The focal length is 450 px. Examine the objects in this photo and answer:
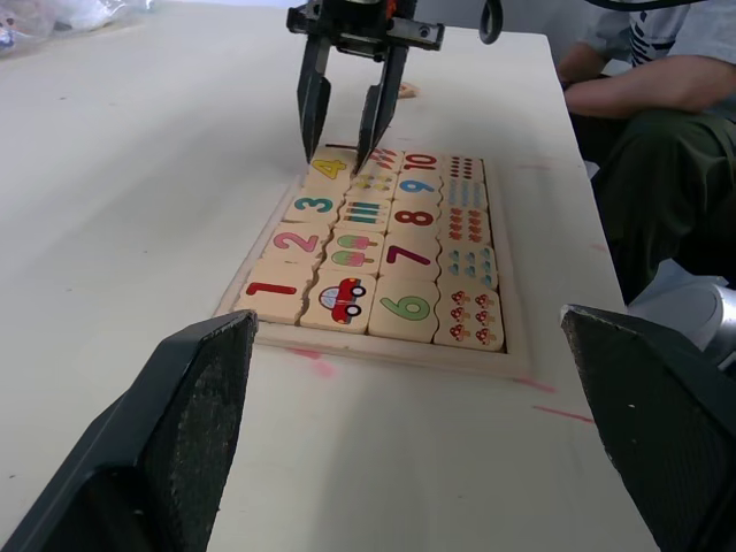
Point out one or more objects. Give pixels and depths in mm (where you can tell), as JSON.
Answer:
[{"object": "small loose tile", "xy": [406, 89]}, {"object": "seated person", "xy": [656, 115], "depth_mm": 783}]

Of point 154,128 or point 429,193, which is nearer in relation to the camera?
point 429,193

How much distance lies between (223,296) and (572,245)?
7.31 inches

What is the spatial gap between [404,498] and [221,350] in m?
0.088

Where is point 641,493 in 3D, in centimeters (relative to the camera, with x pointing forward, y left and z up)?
(7.5, -4.6, -3.6)

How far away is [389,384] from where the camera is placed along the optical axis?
0.169 metres

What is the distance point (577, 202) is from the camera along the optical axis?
289mm

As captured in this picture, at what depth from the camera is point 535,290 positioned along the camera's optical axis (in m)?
0.217

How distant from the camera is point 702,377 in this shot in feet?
0.214

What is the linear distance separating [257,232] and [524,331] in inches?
5.61

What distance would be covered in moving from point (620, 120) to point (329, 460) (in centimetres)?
93.7

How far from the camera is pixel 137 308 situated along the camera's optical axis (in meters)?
0.192

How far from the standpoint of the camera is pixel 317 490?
137 mm

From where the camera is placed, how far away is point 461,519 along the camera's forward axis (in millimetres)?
133

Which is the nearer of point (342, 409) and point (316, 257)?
point (342, 409)

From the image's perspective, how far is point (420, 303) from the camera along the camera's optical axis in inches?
7.90

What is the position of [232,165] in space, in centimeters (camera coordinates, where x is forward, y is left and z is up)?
(30.5, 9.2, 7.5)

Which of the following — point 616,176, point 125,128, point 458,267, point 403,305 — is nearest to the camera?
point 403,305
